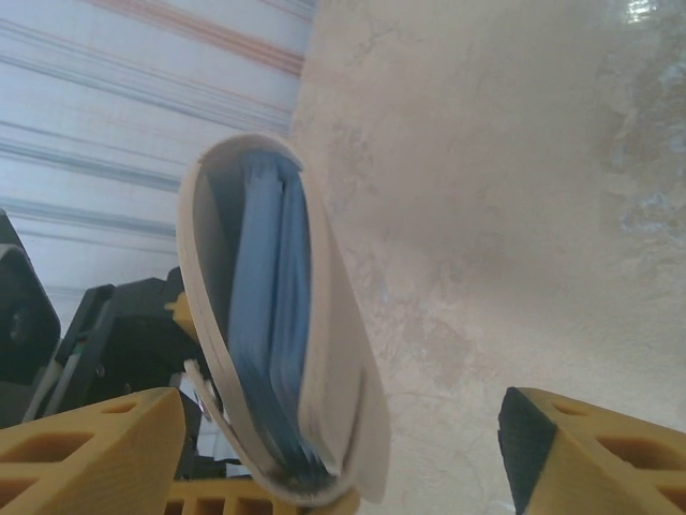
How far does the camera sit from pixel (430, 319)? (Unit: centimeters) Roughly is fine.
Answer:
~30 centimeters
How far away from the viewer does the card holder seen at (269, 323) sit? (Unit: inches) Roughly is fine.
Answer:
~4 inches
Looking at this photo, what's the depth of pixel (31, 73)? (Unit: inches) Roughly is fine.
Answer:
~21 inches
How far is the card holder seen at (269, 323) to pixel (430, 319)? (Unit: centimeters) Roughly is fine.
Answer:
~23 centimeters
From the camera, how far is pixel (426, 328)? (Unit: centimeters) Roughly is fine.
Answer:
~30 centimeters
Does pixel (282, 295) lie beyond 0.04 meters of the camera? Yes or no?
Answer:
yes
